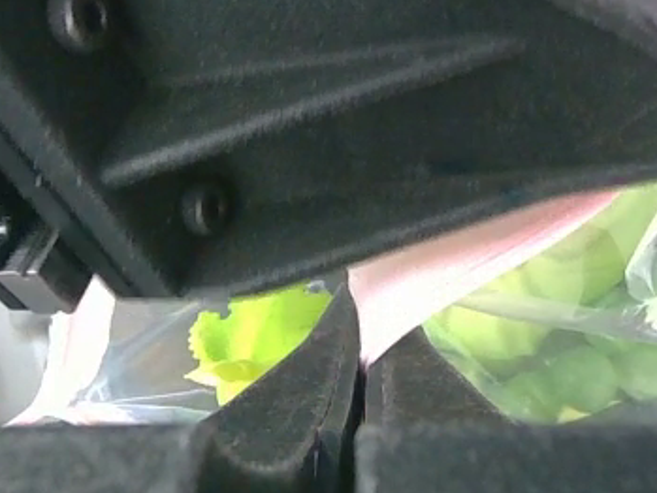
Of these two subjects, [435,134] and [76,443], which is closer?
[76,443]

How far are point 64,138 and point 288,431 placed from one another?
40 mm

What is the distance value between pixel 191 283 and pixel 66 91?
0.032 metres

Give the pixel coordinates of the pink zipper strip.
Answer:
(477, 258)

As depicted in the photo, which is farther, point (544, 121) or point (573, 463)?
point (544, 121)

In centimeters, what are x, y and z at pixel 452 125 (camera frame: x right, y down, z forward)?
(1.5, -1.5, 8.9)

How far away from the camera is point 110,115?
0.087 m

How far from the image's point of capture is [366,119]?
9.2 cm

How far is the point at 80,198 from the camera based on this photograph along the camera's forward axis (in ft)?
0.301

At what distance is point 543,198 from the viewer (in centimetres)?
9.3

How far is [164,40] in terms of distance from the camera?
8.6cm

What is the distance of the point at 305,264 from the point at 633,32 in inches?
1.95

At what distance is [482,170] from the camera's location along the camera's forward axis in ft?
0.310

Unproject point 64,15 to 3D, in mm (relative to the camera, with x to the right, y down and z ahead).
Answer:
(-27, -24, 78)

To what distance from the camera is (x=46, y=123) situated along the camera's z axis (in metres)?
0.082

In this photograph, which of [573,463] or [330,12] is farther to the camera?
[330,12]

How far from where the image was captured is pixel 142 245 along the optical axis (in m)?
0.097

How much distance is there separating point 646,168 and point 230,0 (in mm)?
54
